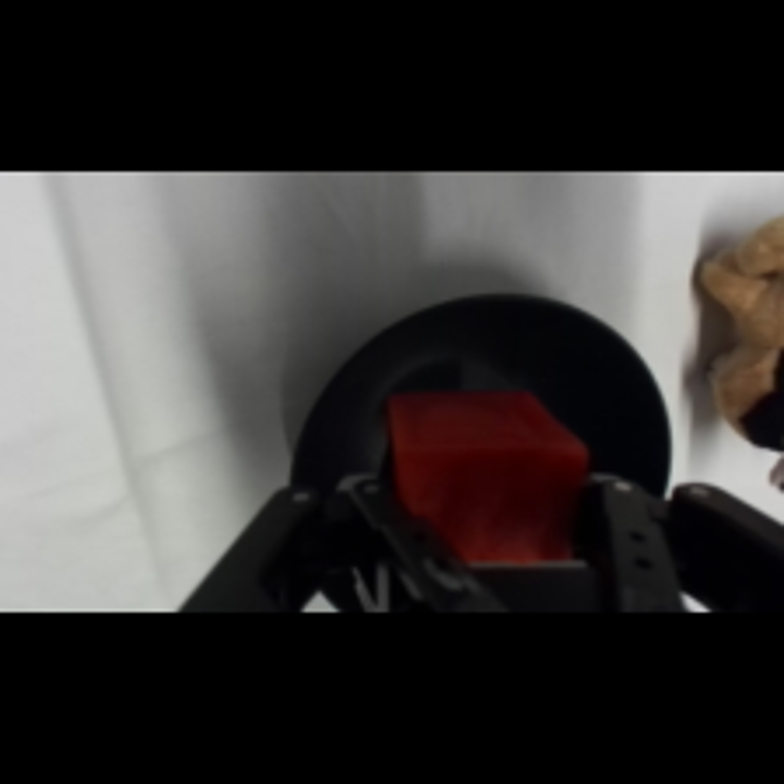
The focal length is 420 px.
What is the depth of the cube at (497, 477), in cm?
11.8
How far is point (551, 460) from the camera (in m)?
0.117
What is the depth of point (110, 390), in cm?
20.9
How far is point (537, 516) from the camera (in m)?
0.121
